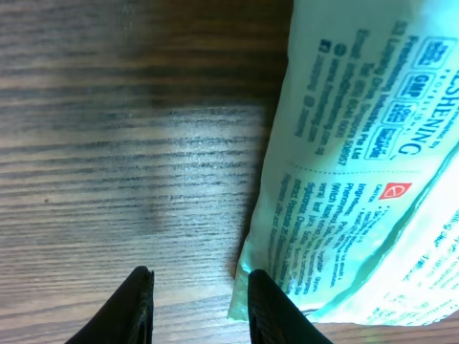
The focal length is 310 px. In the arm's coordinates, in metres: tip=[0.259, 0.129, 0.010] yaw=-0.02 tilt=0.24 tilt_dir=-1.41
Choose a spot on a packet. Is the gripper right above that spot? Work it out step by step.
Packet: pixel (385, 163)
Spot straight below the gripper: (207, 239)
Error right in the picture ≈ 0.044 m
Error up in the picture ≈ 0.040 m
Picture right, in the arm's axes = (cos(yaw), sin(yaw)) = (cos(-0.02), sin(-0.02)) = (1.000, -0.020)
Picture up, in the arm's axes = (-sin(yaw), cos(yaw)) = (0.020, 1.000)
Move = error right × picture right + error up × picture up = 0.044 × (1.000, -0.020) + 0.040 × (0.020, 1.000) = (0.045, 0.039) m
Goal = tip + move = (0.259, 0.129) + (0.045, 0.039) = (0.304, 0.168) m
Distance to move = √(0.045² + 0.039²) = 0.060 m
Lined up (within 0.02 m)? 0.060 ≥ 0.02, so no
